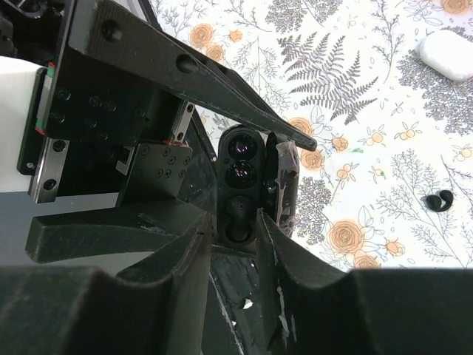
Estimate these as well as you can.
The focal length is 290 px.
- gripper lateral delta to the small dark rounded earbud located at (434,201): right: 22.1 cm
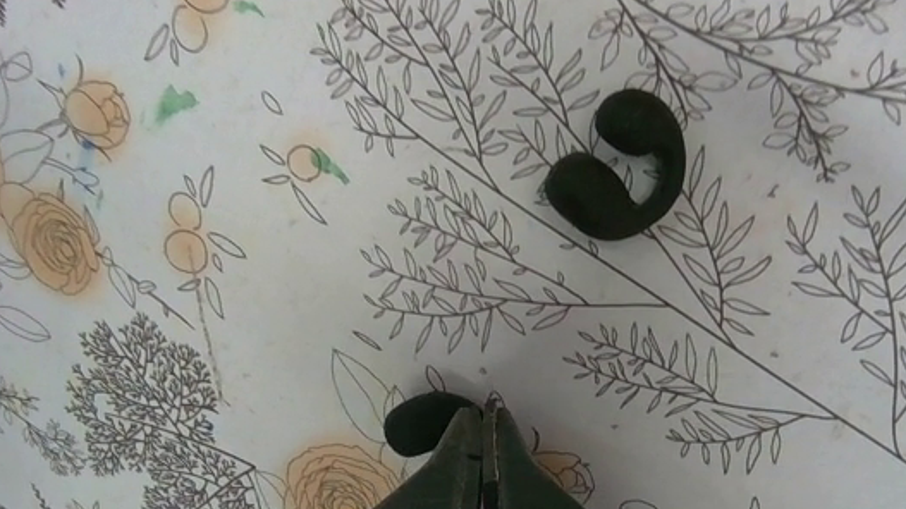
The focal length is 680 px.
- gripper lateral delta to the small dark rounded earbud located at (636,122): right: 2.7 cm
